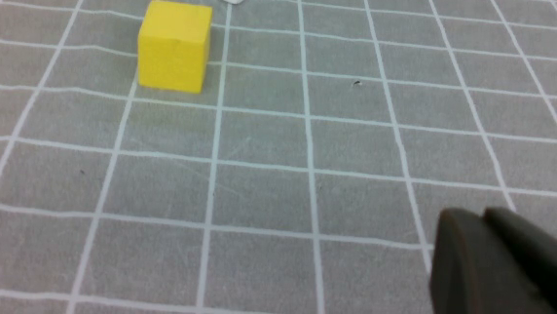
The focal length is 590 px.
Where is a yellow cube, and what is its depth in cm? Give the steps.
Location: (174, 31)
Endpoints: (167, 89), (179, 3)
Span in the image = sqrt((179 - 167)^2 + (89 - 3)^2) = 87 px
Real span: about 4.9 cm
Distance from the camera = focal length * real span / span in the image = 590 * 4.9 / 87 = 33.2 cm
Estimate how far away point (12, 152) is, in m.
0.286
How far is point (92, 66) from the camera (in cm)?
34.1
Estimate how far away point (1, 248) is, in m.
0.247
